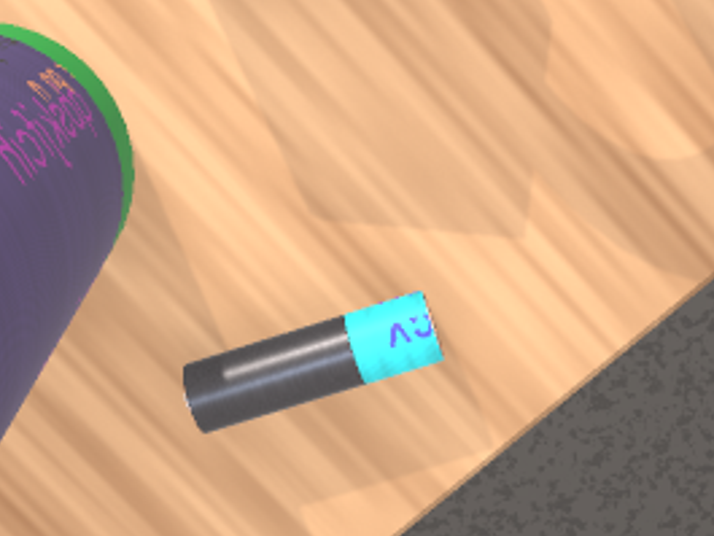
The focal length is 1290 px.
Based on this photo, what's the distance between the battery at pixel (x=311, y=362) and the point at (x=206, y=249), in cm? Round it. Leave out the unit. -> 3
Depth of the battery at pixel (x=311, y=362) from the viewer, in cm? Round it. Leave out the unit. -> 25
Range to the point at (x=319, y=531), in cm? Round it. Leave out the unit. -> 28
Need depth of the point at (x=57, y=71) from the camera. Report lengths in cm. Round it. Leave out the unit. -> 23
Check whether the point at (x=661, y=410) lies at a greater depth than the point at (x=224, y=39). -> Yes
